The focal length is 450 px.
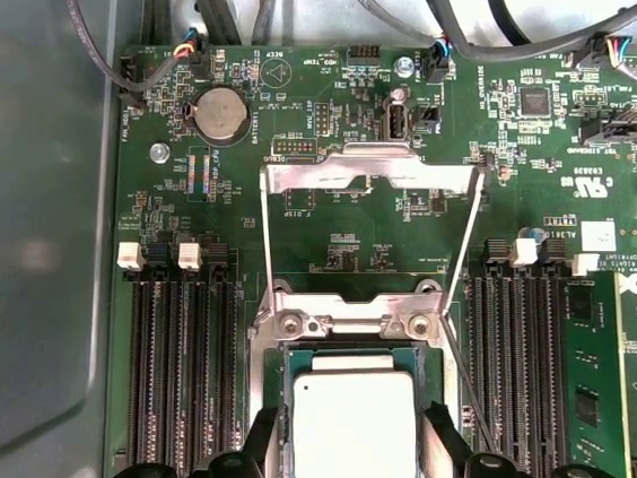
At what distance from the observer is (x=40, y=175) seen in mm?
126

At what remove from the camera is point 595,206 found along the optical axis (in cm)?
17.2

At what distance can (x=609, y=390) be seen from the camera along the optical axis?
0.455ft

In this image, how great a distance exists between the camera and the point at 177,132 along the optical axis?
171 millimetres

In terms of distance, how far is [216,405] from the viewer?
0.529ft

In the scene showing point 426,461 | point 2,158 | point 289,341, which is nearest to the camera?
point 2,158

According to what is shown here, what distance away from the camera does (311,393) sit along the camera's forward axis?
0.15 metres

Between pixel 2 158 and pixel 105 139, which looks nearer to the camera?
pixel 2 158

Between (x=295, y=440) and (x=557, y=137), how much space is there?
0.15 meters

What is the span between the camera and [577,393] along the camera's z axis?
152 millimetres

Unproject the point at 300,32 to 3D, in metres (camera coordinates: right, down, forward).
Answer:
(-0.008, -0.090, 0.192)

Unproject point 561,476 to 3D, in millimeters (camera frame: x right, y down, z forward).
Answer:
(53, 52, 98)

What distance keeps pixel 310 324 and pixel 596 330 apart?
0.10 m

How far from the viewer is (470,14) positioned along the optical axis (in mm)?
191

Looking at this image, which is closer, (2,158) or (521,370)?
(2,158)

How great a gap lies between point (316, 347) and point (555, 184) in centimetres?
11.0
